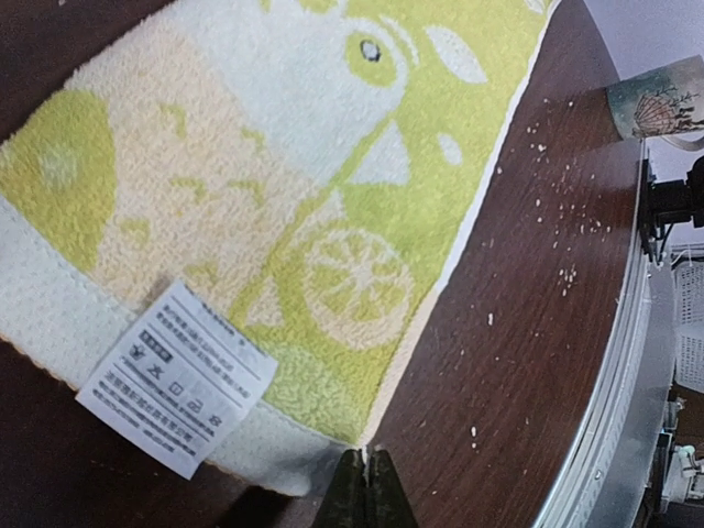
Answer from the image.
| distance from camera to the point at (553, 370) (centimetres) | 19.6 |
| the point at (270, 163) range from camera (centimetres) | 9.8 |
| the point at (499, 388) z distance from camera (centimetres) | 15.9 |
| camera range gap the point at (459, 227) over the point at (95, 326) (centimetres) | 7.2 |
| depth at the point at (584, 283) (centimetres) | 23.3 |
